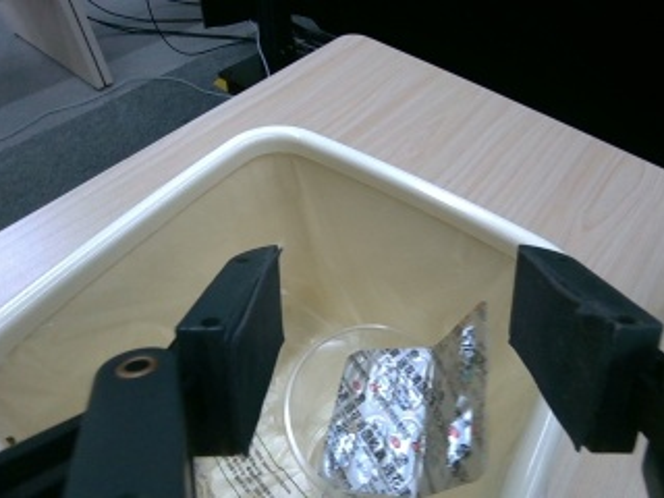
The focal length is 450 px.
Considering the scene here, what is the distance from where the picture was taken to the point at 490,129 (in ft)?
1.423

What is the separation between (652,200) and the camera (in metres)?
0.380

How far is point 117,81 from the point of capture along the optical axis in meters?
1.564

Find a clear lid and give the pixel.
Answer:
(314, 399)

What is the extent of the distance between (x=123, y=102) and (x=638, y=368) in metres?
1.669

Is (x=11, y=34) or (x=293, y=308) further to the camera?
(x=11, y=34)

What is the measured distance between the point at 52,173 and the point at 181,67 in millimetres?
593

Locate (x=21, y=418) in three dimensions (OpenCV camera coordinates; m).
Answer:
(-0.097, 0.053, 0.148)

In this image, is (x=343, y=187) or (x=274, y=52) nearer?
(x=343, y=187)

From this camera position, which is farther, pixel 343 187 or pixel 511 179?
pixel 511 179

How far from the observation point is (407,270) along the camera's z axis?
0.210 metres

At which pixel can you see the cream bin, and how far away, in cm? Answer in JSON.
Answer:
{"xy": [113, 243], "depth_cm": 16.3}

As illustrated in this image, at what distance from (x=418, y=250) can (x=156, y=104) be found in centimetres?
150.2

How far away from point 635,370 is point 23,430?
16.8 centimetres

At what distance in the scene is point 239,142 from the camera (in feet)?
0.632

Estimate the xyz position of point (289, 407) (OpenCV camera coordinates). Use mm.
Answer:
(-24, 90, 258)

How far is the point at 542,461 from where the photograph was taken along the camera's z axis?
0.376 feet

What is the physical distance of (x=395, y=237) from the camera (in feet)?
0.658

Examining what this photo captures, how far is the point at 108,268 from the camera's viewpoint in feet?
0.542
